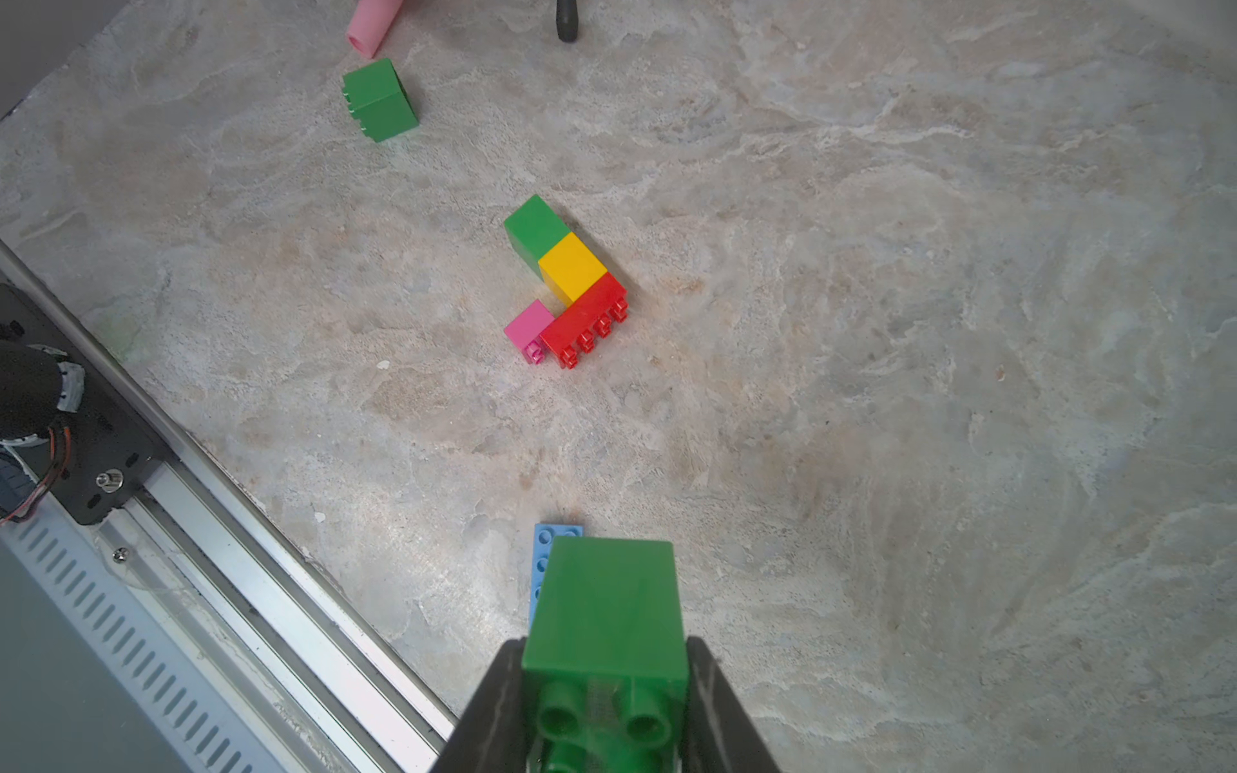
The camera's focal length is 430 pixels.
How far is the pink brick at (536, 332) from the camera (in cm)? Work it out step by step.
Actual size ~ 3.2 cm
Endpoints: (518, 349), (553, 317)
Size in the image = sqrt((553 - 518)**2 + (349 - 317)**2) = 47 px
Depth = focal length * actual size / size in the image = 430 * 3.2 / 47 = 29.3 cm
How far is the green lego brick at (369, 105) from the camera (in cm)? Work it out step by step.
Actual size ~ 4.5 cm
Endpoints: (351, 114), (403, 90)
Size in the image = sqrt((403 - 351)**2 + (114 - 90)**2) = 57 px
Depth = focal length * actual size / size in the image = 430 * 4.5 / 57 = 33.9 cm
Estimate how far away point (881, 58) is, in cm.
36.7
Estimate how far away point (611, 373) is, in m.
0.320
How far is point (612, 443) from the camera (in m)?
0.310
